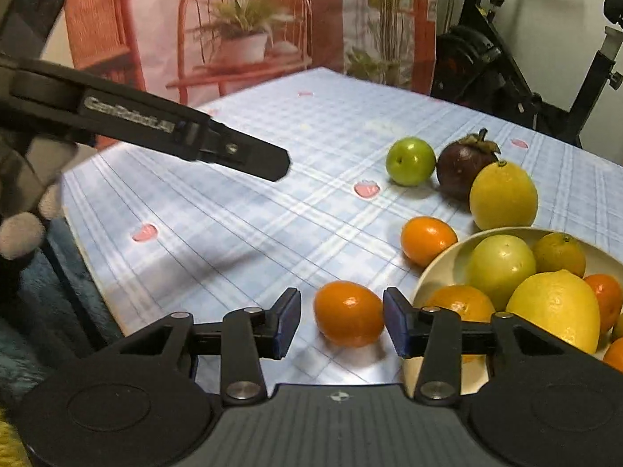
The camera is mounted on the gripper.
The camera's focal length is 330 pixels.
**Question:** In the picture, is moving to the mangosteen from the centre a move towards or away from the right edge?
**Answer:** towards

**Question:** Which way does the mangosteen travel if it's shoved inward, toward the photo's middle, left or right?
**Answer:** left

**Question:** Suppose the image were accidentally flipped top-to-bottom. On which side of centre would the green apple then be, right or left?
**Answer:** right

